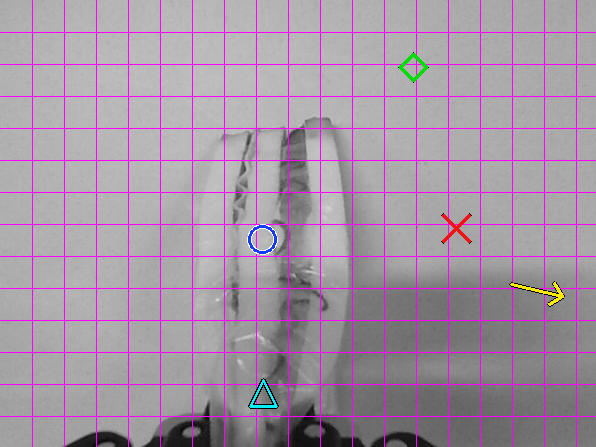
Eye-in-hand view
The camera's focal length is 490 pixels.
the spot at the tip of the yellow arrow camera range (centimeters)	20.2
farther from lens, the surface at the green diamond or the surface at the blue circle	surface at the green diamond
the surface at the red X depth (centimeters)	20.4
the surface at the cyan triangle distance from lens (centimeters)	12.5
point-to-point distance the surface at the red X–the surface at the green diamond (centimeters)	6.9
